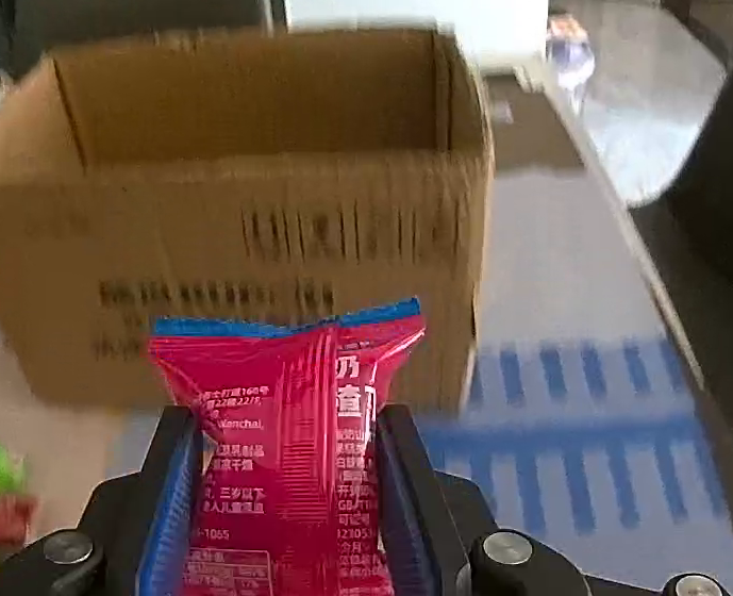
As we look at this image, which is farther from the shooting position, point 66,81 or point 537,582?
point 66,81

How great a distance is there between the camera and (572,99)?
190.5cm

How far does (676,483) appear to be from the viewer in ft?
0.947

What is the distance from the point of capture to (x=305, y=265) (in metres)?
0.254

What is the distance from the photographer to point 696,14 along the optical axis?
114.12 inches

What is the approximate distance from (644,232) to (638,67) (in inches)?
79.58

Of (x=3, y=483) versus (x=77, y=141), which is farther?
(x=77, y=141)

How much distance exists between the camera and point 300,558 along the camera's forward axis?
0.341 feet

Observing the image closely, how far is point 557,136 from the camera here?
21.17 inches

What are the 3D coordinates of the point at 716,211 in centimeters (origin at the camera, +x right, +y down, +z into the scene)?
(43.6, -9.8, 72.5)

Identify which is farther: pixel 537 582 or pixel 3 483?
pixel 3 483

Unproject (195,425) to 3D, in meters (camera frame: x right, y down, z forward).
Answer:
(-0.028, 0.021, 0.104)

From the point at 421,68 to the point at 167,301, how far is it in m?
0.187

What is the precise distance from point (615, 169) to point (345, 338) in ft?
6.337

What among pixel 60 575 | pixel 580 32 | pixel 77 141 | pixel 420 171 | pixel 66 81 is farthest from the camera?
pixel 580 32

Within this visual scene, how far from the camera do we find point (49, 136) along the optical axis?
0.335 metres

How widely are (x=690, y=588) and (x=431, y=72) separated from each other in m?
0.316

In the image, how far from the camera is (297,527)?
0.103m

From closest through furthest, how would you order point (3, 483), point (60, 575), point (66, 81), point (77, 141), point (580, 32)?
1. point (60, 575)
2. point (3, 483)
3. point (66, 81)
4. point (77, 141)
5. point (580, 32)

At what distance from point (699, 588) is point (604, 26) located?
3.249m

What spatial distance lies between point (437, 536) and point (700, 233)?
31.55 inches

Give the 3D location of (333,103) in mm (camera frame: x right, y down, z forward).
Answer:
(-17, -109, 357)

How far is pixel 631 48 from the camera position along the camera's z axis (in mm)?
2619
